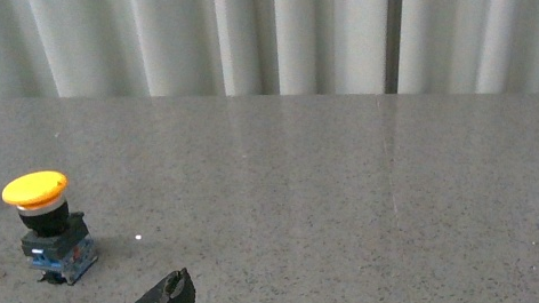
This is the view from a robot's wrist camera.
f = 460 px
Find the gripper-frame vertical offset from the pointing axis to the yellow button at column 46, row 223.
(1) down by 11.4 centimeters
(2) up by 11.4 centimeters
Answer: (1)
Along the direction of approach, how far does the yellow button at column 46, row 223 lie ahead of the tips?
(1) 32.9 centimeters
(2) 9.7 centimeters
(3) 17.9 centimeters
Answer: (3)
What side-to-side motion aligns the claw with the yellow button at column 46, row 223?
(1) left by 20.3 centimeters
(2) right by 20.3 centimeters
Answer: (1)
